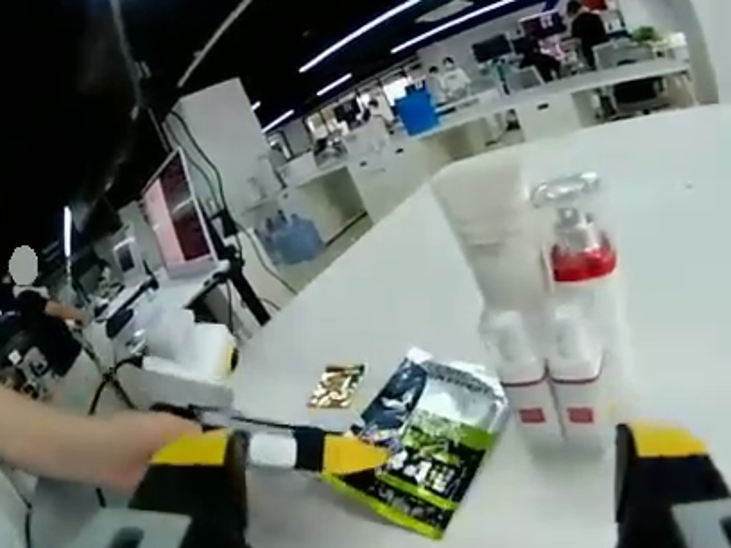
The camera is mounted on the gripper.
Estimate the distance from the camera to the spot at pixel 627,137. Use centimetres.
around 68.5 cm

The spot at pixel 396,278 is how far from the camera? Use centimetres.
around 59.7 cm

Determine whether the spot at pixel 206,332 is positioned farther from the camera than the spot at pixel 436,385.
no

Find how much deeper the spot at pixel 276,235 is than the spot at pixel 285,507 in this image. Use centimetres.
around 353.6 cm

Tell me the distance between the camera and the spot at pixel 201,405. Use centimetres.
around 23.0 cm

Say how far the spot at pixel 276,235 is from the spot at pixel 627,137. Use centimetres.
around 349.2 cm

